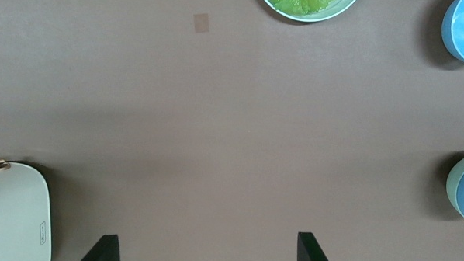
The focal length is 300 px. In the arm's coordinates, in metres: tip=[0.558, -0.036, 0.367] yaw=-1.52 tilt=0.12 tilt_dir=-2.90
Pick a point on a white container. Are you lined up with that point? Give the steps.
White container: pixel (8, 231)
Going straight down, the gripper lands at: (218, 117)
Error right in the image ≈ -0.302 m
Error up in the image ≈ -0.134 m
Image right, in the arm's axes = (cos(yaw), sin(yaw)) = (cos(-1.52), sin(-1.52)) = (0.051, -0.999)
Image up, in the arm's axes = (-sin(yaw), cos(yaw)) = (0.999, 0.051)
Move = error right * image right + error up * image up = -0.302 * (0.051, -0.999) + (-0.134) * (0.999, 0.051) = (-0.149, 0.295) m
New position = tip + move = (0.558, -0.036) + (-0.149, 0.295) = (0.409, 0.259) m
Length of the move = sqrt((-0.149)^2 + 0.295^2) = 0.330 m
Lined up (within 0.02 m)? 0.330 >= 0.02, so no
